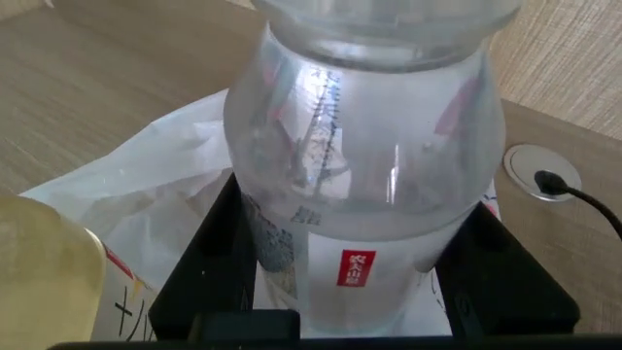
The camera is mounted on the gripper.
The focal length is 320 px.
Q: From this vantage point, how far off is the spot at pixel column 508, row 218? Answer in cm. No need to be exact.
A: about 22 centimetres
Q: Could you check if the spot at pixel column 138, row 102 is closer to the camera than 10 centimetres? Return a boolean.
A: false
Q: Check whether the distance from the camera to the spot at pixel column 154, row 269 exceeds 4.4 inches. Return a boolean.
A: true
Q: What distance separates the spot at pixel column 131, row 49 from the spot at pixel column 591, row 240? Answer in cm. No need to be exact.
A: about 42 centimetres
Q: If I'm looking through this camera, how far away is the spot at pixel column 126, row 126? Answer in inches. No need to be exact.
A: about 10 inches
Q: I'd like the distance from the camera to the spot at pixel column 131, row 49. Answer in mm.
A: about 322 millimetres
